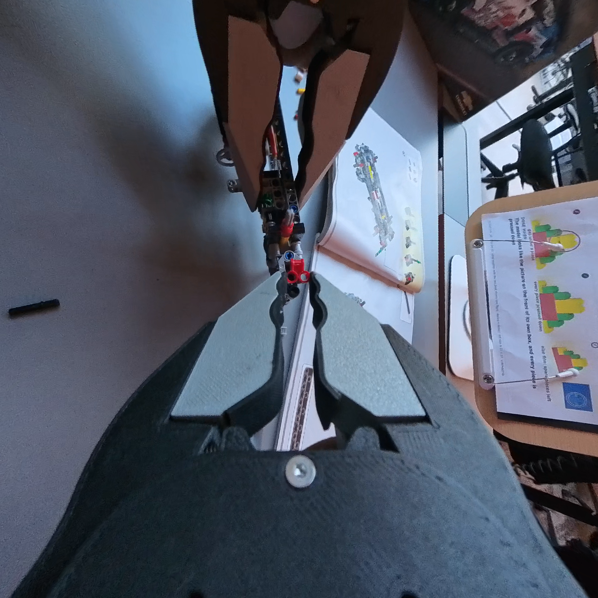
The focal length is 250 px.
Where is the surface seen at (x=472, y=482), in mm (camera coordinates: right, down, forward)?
(36, 38, 52)

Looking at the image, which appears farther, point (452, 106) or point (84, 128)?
point (452, 106)

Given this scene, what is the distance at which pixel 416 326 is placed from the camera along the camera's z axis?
387mm

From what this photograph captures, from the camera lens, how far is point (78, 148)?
7.58 inches

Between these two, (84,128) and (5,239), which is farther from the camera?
(84,128)

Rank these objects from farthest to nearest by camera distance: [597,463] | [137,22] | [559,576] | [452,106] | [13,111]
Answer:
[597,463]
[452,106]
[137,22]
[13,111]
[559,576]

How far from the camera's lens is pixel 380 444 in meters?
0.062

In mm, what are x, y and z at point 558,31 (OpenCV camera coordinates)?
(441, -454, 426)

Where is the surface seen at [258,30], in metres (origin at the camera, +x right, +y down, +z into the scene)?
(-0.018, -0.119, 0.111)

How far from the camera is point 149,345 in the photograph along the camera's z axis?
0.200 metres

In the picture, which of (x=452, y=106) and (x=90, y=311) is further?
(x=452, y=106)

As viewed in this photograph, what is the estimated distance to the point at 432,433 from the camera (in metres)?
0.061

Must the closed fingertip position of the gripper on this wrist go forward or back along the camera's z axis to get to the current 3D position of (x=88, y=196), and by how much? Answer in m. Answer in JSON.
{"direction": "forward", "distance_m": 0.039}

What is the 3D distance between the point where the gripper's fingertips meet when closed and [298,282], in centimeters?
0.4

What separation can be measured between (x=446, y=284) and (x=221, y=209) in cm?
40.6

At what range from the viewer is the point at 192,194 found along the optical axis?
234 millimetres

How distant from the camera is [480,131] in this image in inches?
97.13

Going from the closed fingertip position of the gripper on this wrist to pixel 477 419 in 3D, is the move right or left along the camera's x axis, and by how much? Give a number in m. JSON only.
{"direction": "right", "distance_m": 0.045}

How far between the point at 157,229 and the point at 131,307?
6.9 cm

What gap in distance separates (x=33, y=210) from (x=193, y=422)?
0.215 m

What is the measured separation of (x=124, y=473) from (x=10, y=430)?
18.1 cm

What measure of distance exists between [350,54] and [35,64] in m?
0.234

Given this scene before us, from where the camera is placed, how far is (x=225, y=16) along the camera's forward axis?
106 millimetres

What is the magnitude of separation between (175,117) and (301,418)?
0.317 m

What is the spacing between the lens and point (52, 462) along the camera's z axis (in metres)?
0.163

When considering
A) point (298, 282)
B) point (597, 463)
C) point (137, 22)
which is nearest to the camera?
point (298, 282)

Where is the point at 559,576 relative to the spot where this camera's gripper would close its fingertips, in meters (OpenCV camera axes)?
(0.043, 0.059, -0.112)
